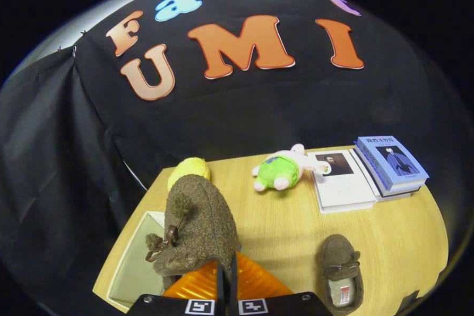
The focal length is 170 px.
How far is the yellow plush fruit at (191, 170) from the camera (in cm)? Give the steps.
Real span ≈ 14.8 cm
Edges: (168, 177), (207, 166)
Span in pixels = √((207 - 168)² + (177 - 166)²) = 41 px
Depth = focal length × real span / span in pixels = 170 × 14.8 / 41 = 61.4 cm
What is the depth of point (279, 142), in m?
0.755
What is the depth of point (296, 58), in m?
0.457
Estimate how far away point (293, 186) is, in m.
0.527
